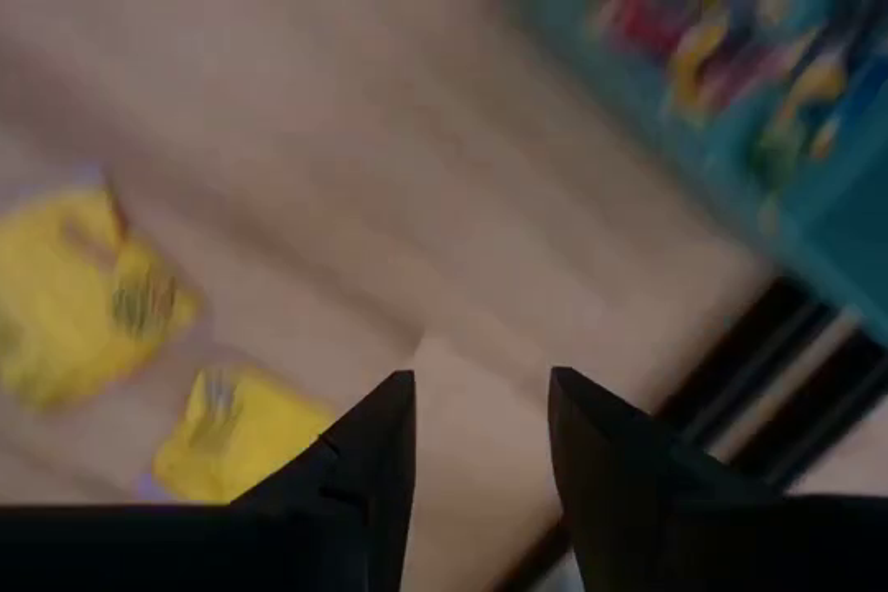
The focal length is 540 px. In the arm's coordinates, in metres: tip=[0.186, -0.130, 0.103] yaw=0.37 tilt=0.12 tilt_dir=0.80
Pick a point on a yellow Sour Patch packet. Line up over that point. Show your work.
Yellow Sour Patch packet: at (58, 298)
Going straight down, the gripper lands at: (415, 258)
Gap right in the image: about -0.131 m
Gap up in the image: about -0.008 m
Image right, in the arm's axes = (cos(yaw), sin(yaw)) = (cos(0.37), sin(0.37)) = (0.932, 0.362)
Image up, in the arm's axes = (-sin(yaw), cos(yaw)) = (-0.362, 0.932)
Move = gap right * image right + gap up * image up = -0.131 * (0.932, 0.362) + (-0.008) * (-0.362, 0.932) = (-0.119, -0.055) m
Goal = tip + move = (0.186, -0.130) + (-0.119, -0.055) = (0.067, -0.185) m
Length of the move = sqrt((-0.119)^2 + (-0.055)^2) = 0.131 m
Lined up before moving (within 0.02 m)? 0.131 >= 0.02, so no
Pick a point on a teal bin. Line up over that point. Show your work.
Teal bin: at (847, 224)
Going straight down, the gripper lands at: (415, 258)
Gap right in the image: about 0.174 m
Gap up in the image: about 0.015 m
Image right, in the arm's axes = (cos(yaw), sin(yaw)) = (cos(0.37), sin(0.37)) = (0.932, 0.362)
Image up, in the arm's axes = (-sin(yaw), cos(yaw)) = (-0.362, 0.932)
Move = gap right * image right + gap up * image up = 0.174 * (0.932, 0.362) + 0.015 * (-0.362, 0.932) = (0.157, 0.077) m
Goal = tip + move = (0.186, -0.130) + (0.157, 0.077) = (0.343, -0.053) m
Length of the move = sqrt(0.157^2 + 0.077^2) = 0.175 m
Lined up before moving (within 0.02 m)? 0.175 >= 0.02, so no
